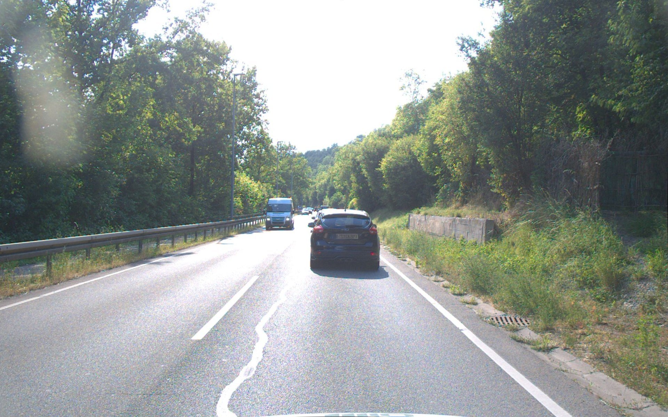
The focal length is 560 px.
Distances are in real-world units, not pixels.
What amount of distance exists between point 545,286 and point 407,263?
7191 millimetres

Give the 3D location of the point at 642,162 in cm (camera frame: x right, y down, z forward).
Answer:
(696, -94, 1293)

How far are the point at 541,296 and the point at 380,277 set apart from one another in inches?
165

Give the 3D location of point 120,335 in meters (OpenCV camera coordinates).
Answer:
(-2.57, 1.46, 6.61)

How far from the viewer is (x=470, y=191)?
1082 inches

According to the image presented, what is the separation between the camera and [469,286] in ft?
35.7

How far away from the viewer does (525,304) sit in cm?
863

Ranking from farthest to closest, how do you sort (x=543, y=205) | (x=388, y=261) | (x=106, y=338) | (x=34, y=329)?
1. (x=388, y=261)
2. (x=543, y=205)
3. (x=34, y=329)
4. (x=106, y=338)

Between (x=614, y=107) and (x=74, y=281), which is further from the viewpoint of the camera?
(x=614, y=107)

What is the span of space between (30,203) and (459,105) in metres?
14.7

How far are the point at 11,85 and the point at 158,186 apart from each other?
12587 mm

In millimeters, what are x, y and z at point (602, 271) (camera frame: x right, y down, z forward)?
(4383, 1059, 9380)

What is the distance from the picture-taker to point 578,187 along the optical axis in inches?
490

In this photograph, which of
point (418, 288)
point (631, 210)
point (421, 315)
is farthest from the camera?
point (631, 210)

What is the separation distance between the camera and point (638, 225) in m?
11.5

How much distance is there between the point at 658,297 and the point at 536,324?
2056 mm

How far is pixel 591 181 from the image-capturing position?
13281mm

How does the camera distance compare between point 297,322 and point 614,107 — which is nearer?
point 297,322

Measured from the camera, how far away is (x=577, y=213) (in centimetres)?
1167

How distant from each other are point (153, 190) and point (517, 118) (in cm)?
1829

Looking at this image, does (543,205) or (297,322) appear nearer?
(297,322)

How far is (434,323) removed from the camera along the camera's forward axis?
758 centimetres

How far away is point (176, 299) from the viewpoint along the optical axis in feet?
30.7
